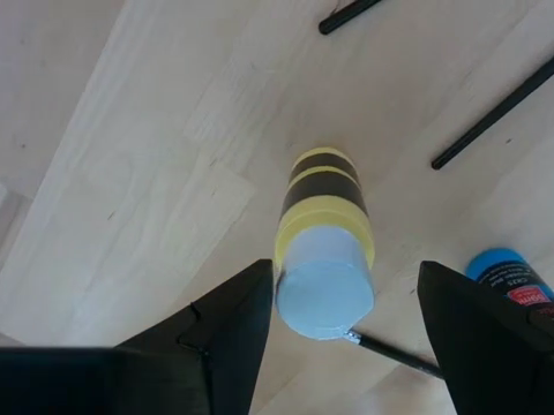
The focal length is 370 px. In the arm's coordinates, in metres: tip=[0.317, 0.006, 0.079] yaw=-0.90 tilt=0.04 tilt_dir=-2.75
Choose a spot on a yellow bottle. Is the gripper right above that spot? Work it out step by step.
Yellow bottle: pixel (323, 244)
Going straight down, the gripper lands at: (345, 276)
Offset right in the picture ~ -0.006 m
Offset up in the picture ~ 0.011 m
Picture right, in the arm's axes = (cos(yaw), sin(yaw)) = (cos(-0.90), sin(-0.90)) = (0.622, -0.783)
Picture up, in the arm's axes = (-sin(yaw), cos(yaw)) = (0.783, 0.622)
Move = offset right * picture right + offset up * picture up = -0.006 * (0.622, -0.783) + 0.011 * (0.783, 0.622) = (0.005, 0.012) m
Goal = tip + move = (0.317, 0.006) + (0.005, 0.012) = (0.322, 0.018) m
Distance to move = sqrt(0.005**2 + 0.012**2) = 0.013 m
Lined up (within 0.02 m)? 0.013 < 0.02, so yes
